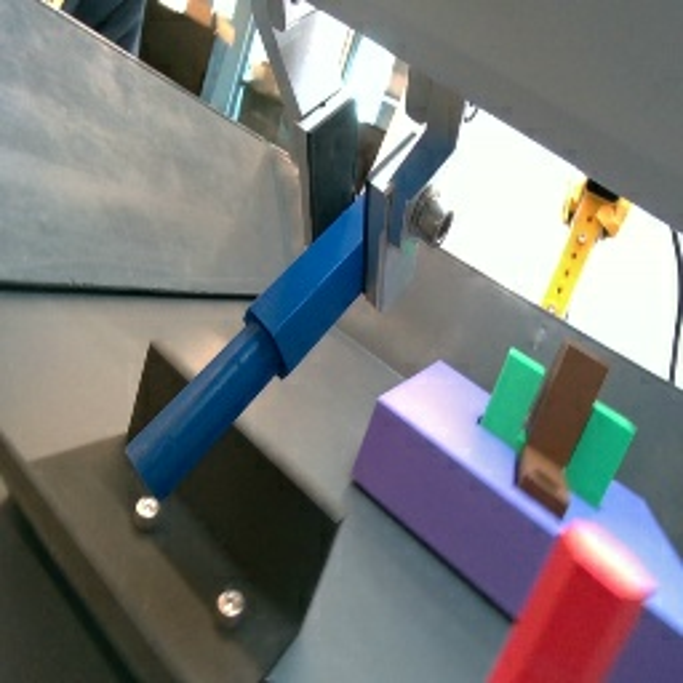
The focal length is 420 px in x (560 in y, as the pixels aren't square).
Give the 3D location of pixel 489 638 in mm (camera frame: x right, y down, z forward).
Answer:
(91, 132, 243)

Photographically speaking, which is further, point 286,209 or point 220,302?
point 286,209

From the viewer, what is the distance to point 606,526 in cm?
30.4

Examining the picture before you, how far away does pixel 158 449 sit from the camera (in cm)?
10.4

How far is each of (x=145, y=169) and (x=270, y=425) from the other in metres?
0.255

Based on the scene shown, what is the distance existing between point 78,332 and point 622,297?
3.862 feet

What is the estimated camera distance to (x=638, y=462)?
488mm

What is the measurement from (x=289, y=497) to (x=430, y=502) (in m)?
0.135

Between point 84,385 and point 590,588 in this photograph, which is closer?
point 590,588

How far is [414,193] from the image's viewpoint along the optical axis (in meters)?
0.108

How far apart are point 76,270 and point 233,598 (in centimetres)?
26.3

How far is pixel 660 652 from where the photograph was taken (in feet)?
0.753

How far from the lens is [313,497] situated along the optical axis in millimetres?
176

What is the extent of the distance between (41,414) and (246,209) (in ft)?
1.311

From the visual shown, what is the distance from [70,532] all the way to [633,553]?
33.8cm

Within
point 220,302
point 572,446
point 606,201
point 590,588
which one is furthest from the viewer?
point 606,201

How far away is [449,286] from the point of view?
1.892 feet

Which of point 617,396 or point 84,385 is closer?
point 84,385

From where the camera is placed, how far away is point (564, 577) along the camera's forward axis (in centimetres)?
11.4

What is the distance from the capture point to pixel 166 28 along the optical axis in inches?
93.92

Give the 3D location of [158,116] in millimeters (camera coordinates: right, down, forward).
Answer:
(-196, -189, 462)

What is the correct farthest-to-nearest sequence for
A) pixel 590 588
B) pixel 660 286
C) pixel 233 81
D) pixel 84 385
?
pixel 233 81 → pixel 660 286 → pixel 84 385 → pixel 590 588

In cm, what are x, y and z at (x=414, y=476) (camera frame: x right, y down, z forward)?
(5.5, 6.9, 28.5)
